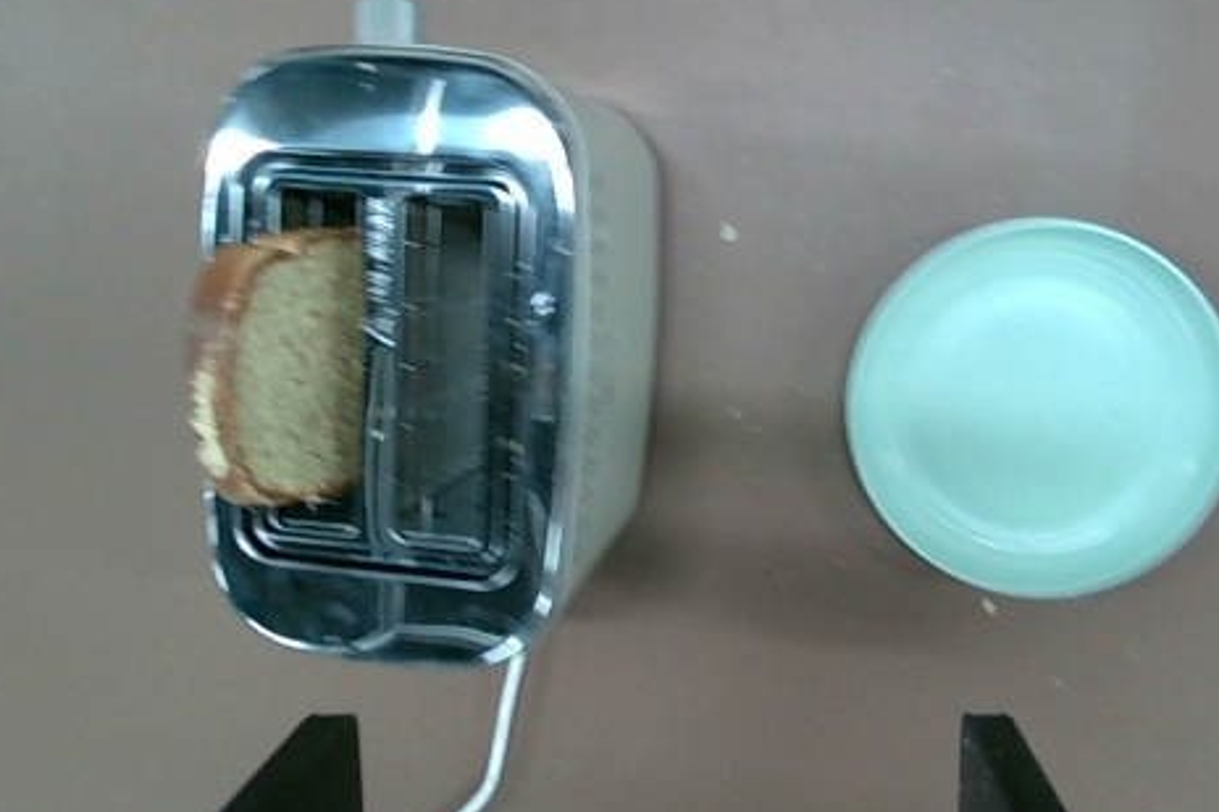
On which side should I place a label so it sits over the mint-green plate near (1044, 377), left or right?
right
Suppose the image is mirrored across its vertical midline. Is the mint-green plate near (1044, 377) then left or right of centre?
left
